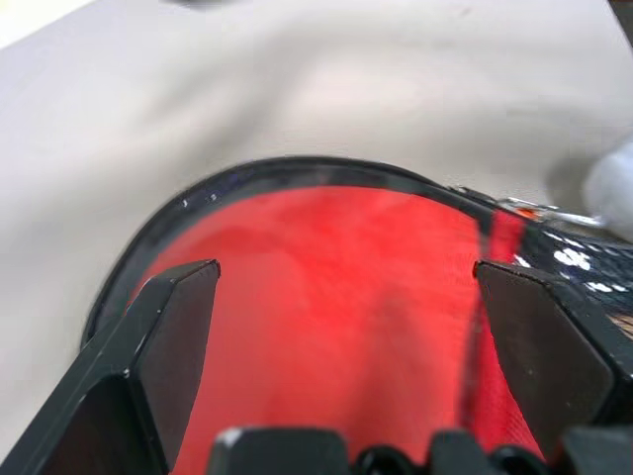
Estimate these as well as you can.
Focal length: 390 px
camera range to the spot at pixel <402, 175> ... 18.2 cm
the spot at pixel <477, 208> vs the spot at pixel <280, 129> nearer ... the spot at pixel <477, 208>
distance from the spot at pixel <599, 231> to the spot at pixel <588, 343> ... 14.9 cm
